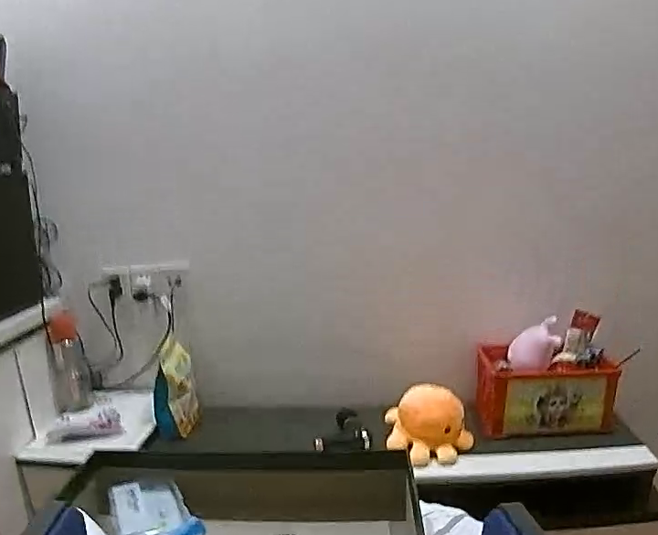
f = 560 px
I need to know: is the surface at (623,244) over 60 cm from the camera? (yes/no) yes
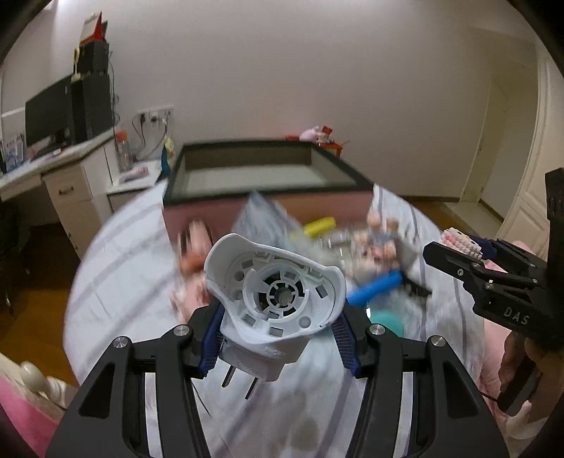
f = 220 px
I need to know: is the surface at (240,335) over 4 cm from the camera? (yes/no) yes
